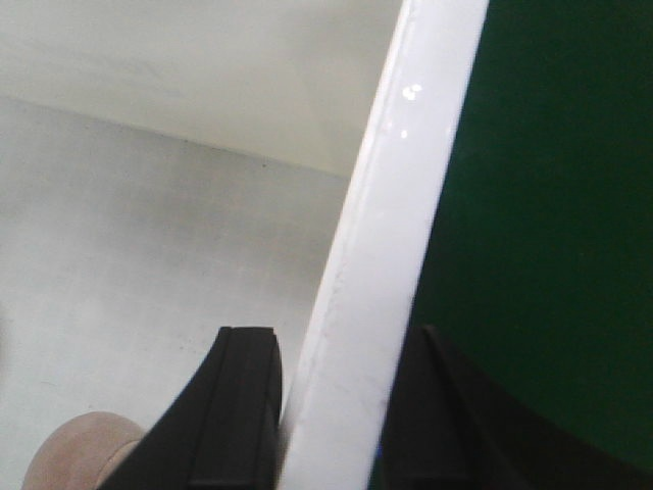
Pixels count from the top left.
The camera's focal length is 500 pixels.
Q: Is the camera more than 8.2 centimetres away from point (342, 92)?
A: yes
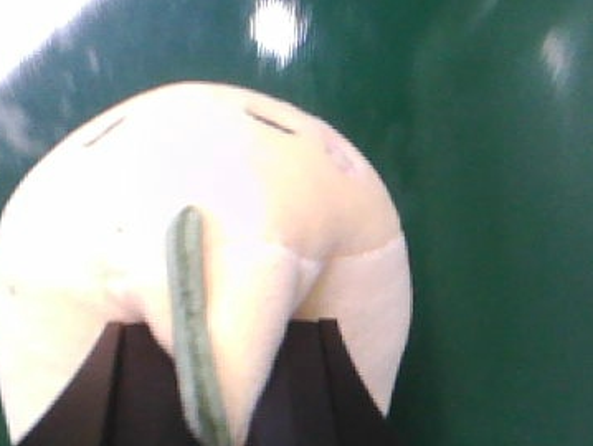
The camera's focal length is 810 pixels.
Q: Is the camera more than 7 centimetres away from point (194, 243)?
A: yes
